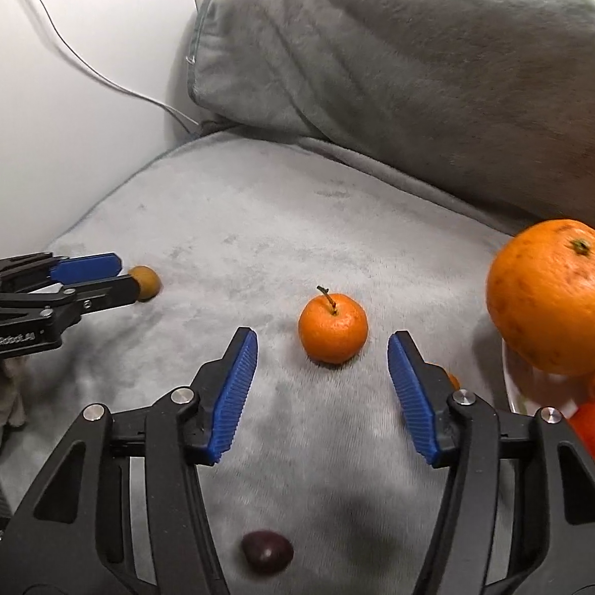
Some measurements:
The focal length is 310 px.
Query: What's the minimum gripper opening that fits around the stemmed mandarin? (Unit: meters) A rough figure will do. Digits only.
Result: 0.04
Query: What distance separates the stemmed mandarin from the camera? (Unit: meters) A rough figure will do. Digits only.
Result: 0.15
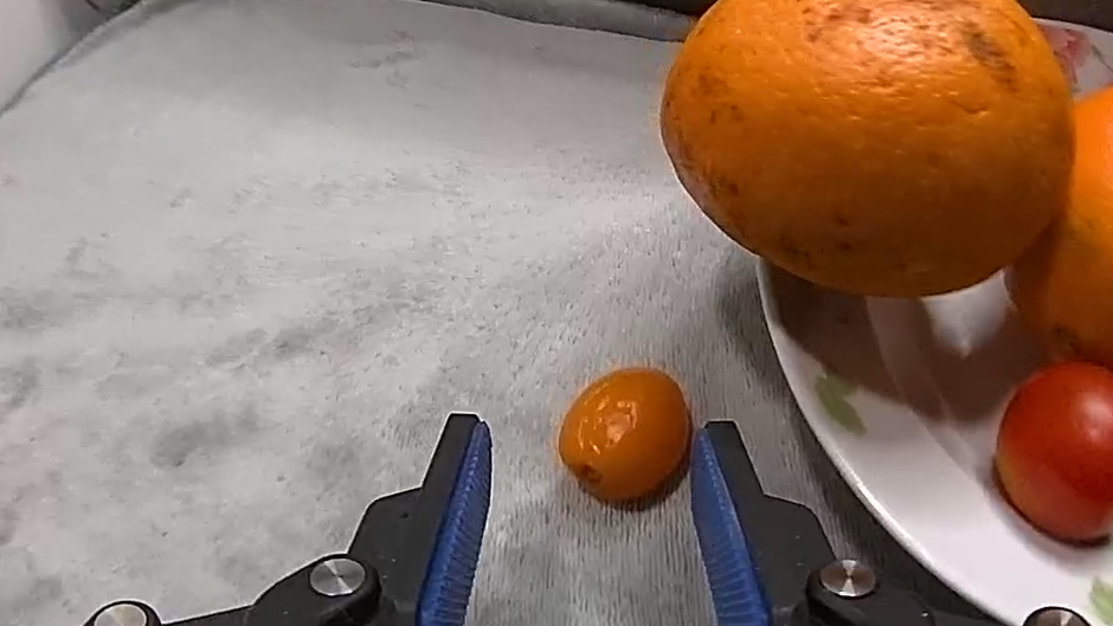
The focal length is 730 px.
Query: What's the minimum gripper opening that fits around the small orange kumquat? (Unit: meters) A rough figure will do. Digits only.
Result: 0.03
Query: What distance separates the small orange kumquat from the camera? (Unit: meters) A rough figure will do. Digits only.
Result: 0.14
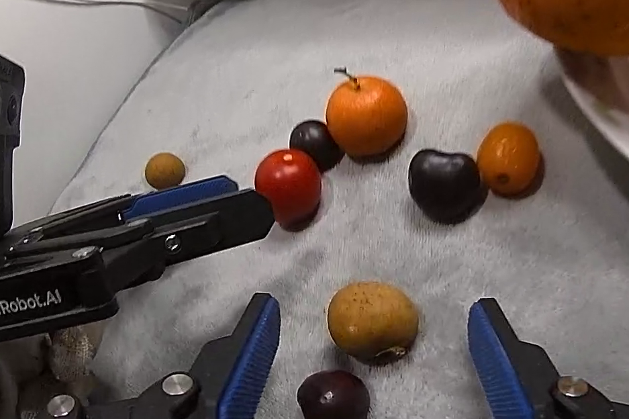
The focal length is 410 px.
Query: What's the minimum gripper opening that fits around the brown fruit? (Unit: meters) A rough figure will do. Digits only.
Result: 0.03
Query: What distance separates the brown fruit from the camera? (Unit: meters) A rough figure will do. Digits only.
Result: 0.12
